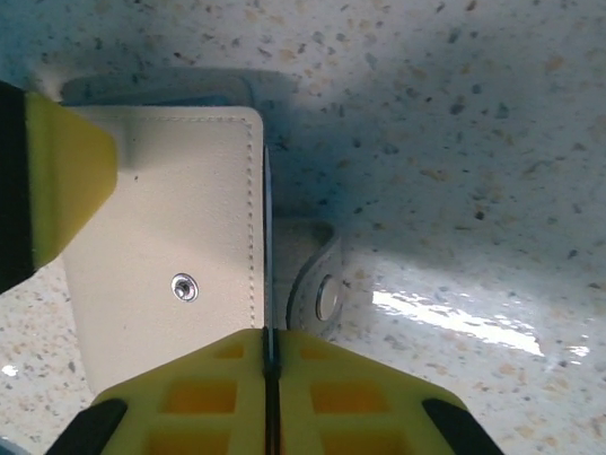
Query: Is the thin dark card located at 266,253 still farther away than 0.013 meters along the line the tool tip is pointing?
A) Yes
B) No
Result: A
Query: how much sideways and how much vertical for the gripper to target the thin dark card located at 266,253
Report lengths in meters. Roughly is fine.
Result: 0.00 meters left / 0.01 meters up
